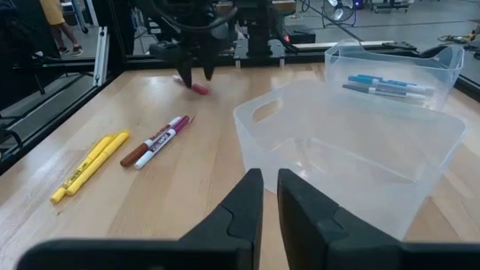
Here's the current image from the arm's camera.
Prompt: Is the yellow marker at pixel <123, 136> left or right of the gripper, and by how much?
Response: 190 millimetres left

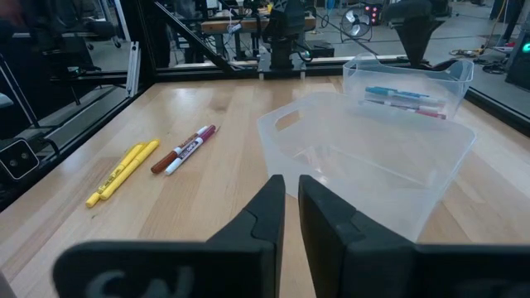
Prompt: Is the slim yellow marker at pixel <133, 152> left or right of the gripper, and by how much?
Response: 209 millimetres left

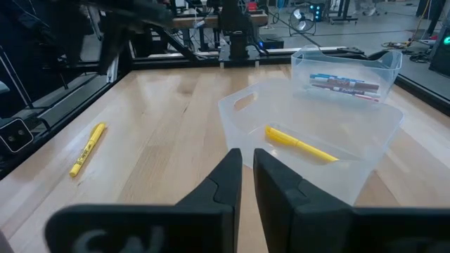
Prompt: Is the yellow marker at pixel <95, 133> left or right of the gripper, and by how much?
Response: 240 millimetres left

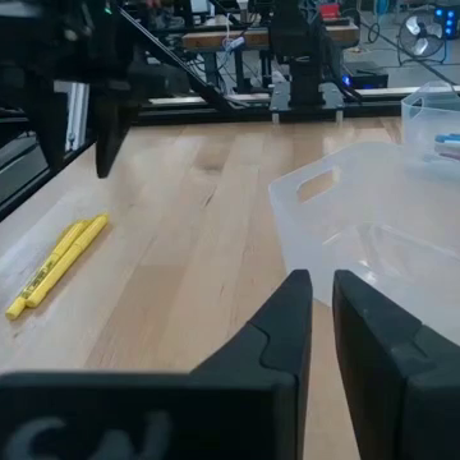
Prompt: Is the yellow marker at pixel <95, 228> left or right of the gripper, and by how much?
Response: 200 millimetres left

